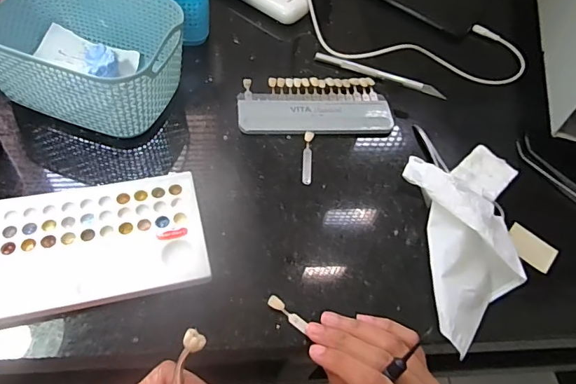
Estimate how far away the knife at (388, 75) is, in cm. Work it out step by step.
Opposite edges: (314, 55), (443, 94)
Actual size across the view ≈ 14.1 cm
Apparent size = √((443 - 314)² + (94 - 55)²) = 135 px
Focal length ≈ 450 px
Distance from the camera = focal length · actual size / apparent size = 450 · 14.1 / 135 = 47.0 cm
